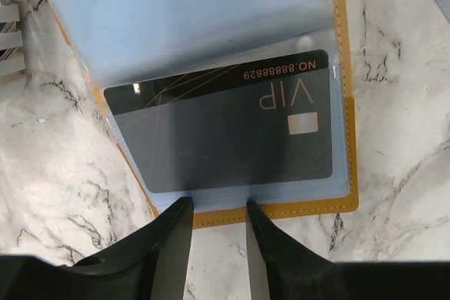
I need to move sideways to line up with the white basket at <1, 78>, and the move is 8.5 cm left.
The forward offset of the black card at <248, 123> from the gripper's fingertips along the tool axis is 1.3 cm.
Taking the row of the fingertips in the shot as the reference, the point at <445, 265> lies below it.
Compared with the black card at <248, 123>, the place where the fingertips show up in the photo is lower.
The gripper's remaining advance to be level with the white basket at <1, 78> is 2.4 cm.
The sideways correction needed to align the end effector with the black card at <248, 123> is 1.4 cm right.
